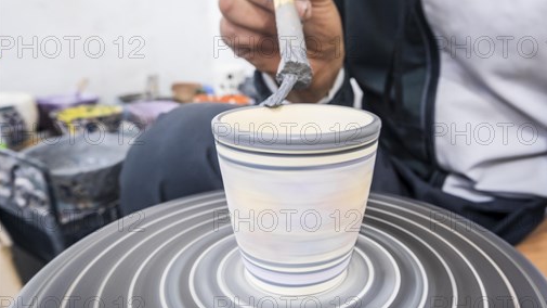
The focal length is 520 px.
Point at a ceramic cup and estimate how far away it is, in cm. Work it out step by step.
Position in the image: (297, 189)
Opposite edges: (295, 293), (297, 104)
Span in pixels = √((297 - 295)² + (293 - 104)²) = 189 px
Real span ≈ 10.3 cm
Depth = focal length × real span / span in pixels = 520 × 10.3 / 189 = 28.3 cm
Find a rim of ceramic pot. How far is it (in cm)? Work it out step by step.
Position in the image: (300, 139)
Opposite edges: (211, 128), (378, 128)
Span in pixels = 378 - 211 = 167 px
Real span ≈ 8.8 cm
Depth = focal length × real span / span in pixels = 520 × 8.8 / 167 = 27.4 cm
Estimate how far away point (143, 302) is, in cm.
28.4
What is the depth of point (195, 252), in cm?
33.0
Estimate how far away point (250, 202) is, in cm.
28.2
